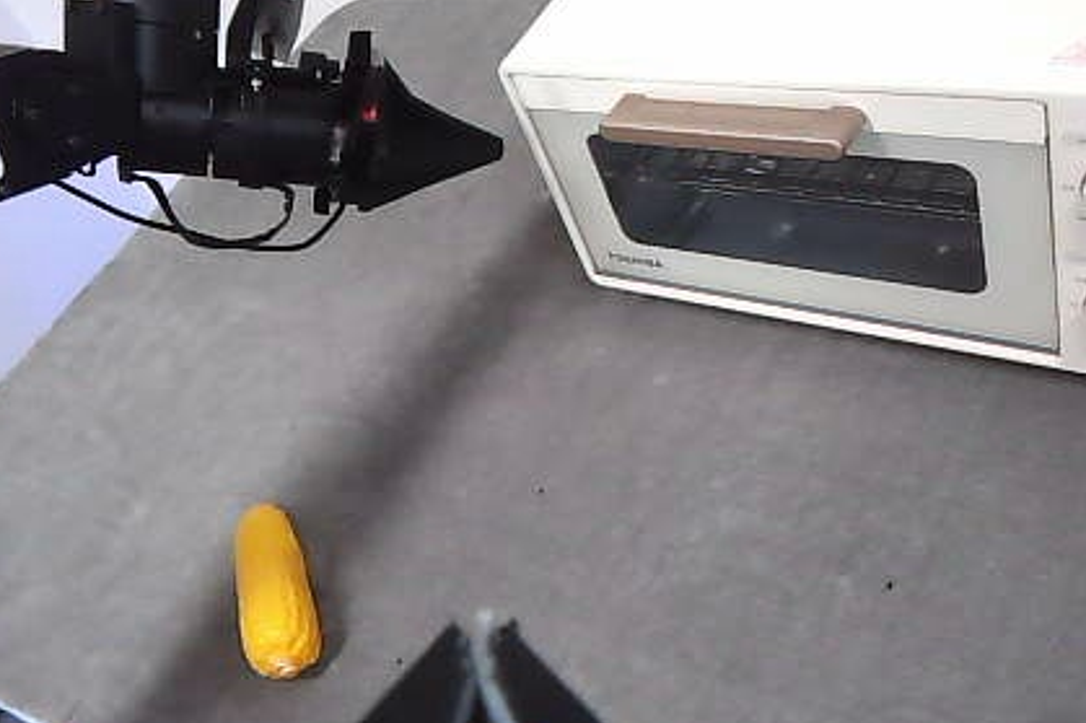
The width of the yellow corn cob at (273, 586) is 4.3 cm.
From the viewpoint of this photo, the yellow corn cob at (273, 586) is 70.4 cm away.
